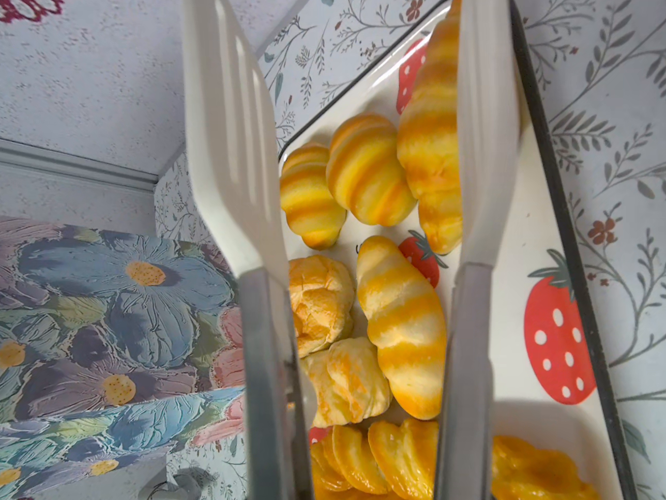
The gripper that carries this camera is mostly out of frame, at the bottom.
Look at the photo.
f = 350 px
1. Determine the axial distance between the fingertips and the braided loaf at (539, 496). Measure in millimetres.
The along-axis distance from the fingertips to the braided loaf at (539, 496) works out to 45 mm.
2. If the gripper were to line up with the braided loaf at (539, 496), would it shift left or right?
To reach the braided loaf at (539, 496), the hand has to go right.
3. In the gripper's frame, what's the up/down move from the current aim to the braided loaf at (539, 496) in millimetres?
In the tool frame, the up-or-down offset from the tool line to the braided loaf at (539, 496) is 69 mm down.
